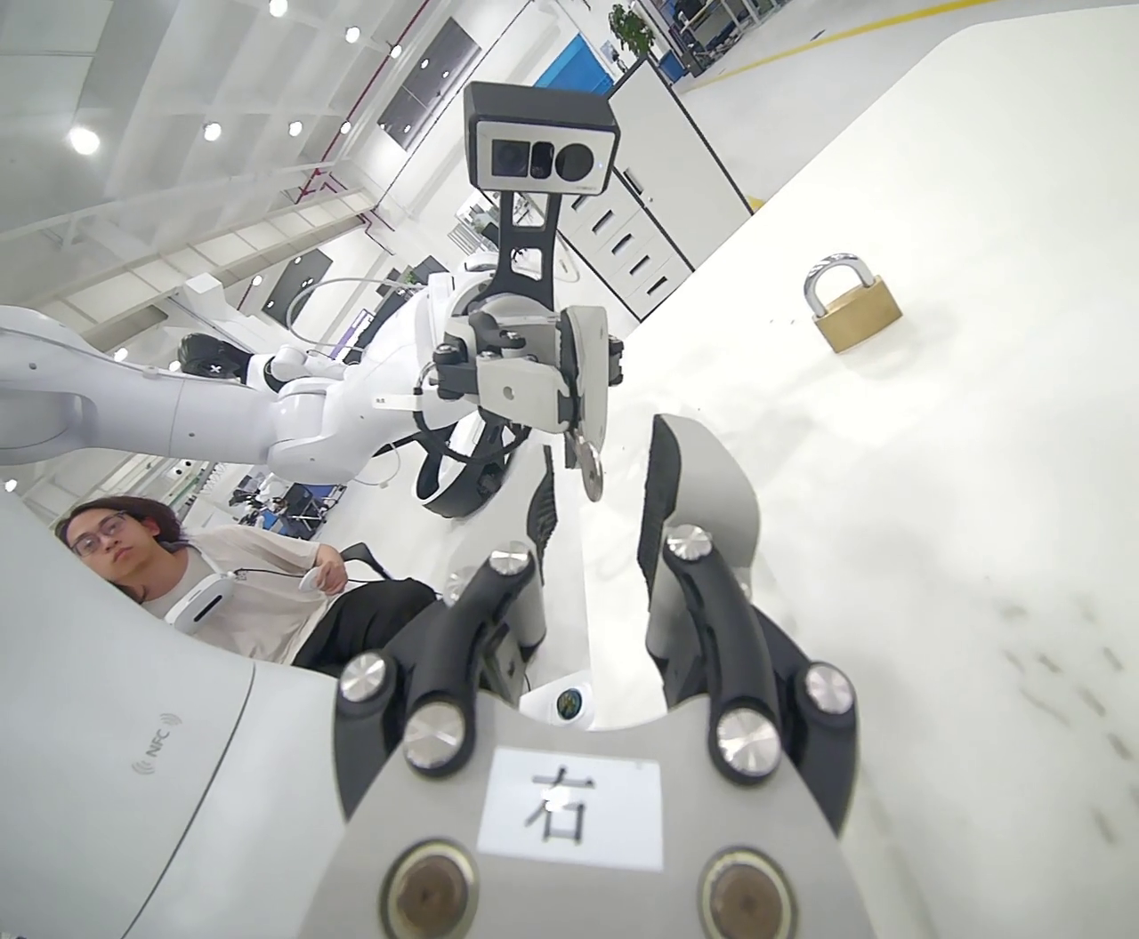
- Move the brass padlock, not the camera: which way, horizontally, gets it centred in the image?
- left
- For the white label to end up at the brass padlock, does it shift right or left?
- right
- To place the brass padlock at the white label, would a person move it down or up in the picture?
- down
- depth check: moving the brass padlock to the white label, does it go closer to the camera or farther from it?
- closer
